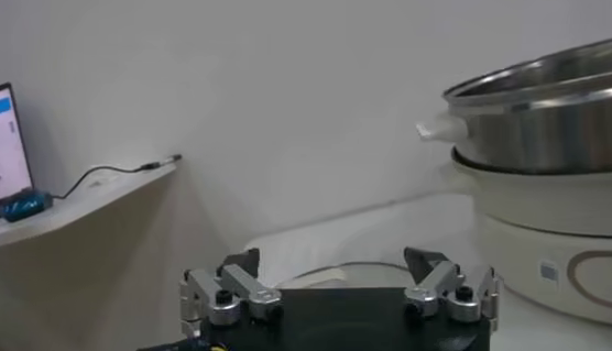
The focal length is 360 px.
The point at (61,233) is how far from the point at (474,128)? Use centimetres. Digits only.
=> 96.0
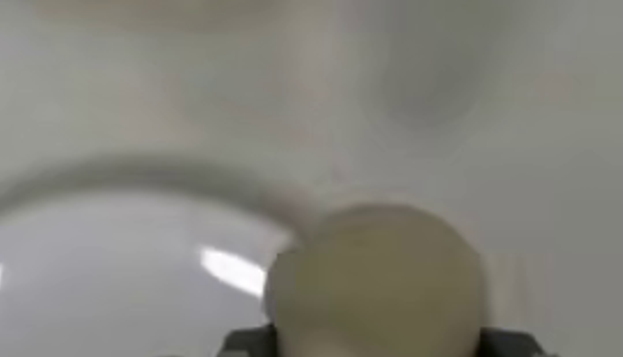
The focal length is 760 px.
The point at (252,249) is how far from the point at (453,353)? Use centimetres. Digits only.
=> 19.5
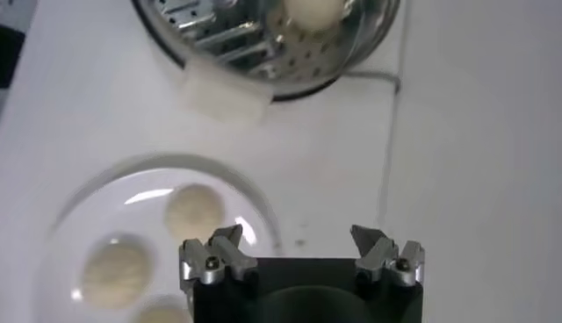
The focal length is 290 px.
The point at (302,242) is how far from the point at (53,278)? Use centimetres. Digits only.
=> 34.7
